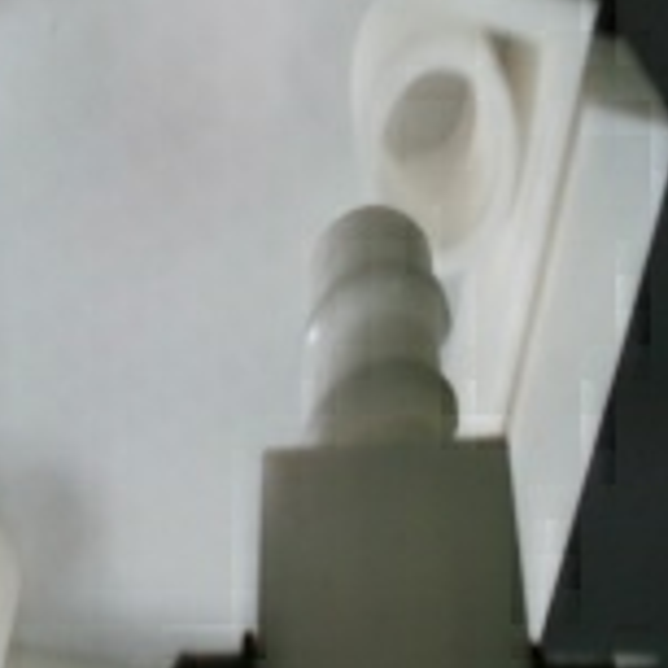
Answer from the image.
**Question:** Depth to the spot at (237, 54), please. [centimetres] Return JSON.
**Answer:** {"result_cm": 18.0}

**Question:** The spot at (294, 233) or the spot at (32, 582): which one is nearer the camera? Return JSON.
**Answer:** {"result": "spot at (294, 233)"}

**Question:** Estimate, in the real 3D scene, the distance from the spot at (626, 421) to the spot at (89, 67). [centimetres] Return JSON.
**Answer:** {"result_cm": 17.5}

